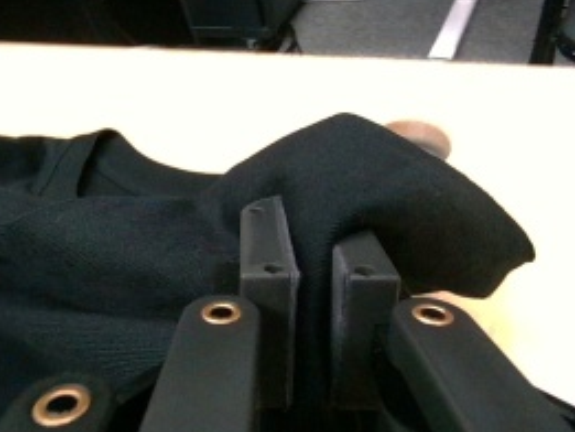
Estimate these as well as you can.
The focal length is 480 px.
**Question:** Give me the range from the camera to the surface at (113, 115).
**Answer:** Close to 373 millimeters.

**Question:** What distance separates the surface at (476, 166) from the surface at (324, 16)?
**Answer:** I get 1731 millimeters.

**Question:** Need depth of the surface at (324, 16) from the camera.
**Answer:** Roughly 1835 millimeters.

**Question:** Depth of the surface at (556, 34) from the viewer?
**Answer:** It's about 798 millimeters away.

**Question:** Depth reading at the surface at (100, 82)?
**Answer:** Estimated at 415 millimeters.

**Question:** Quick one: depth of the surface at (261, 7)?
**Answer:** Its depth is about 1524 millimeters.

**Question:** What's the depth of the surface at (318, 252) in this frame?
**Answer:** Estimated at 91 millimeters.

